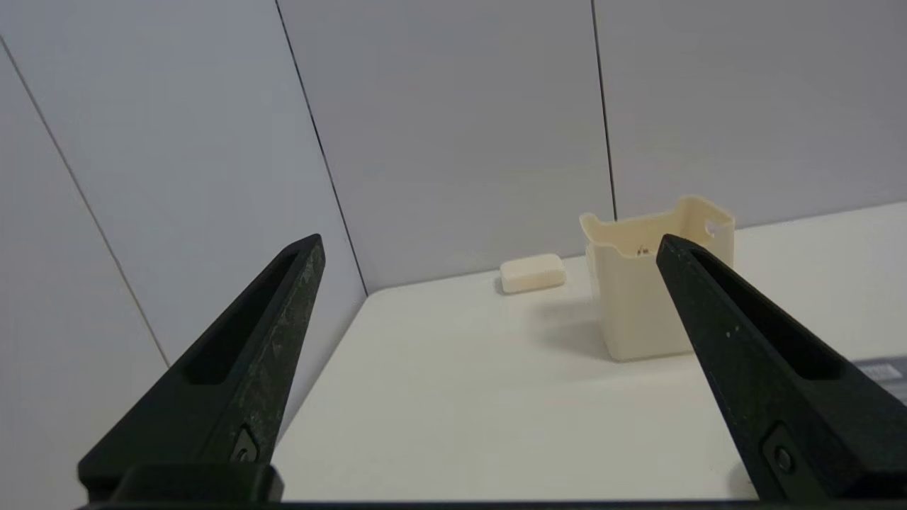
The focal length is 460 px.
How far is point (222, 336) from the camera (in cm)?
8.4
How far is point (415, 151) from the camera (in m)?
0.660
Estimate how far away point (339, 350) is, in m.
0.614
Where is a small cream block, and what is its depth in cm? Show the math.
Location: (532, 273)
Edges: (500, 279), (564, 268)
Size in pixels = sqrt((564 - 500)^2 + (279 - 268)^2) = 65 px
Real size: about 8.8 cm
Depth = focal length * real size / size in pixels = 460 * 8.8 / 65 = 62.3 cm
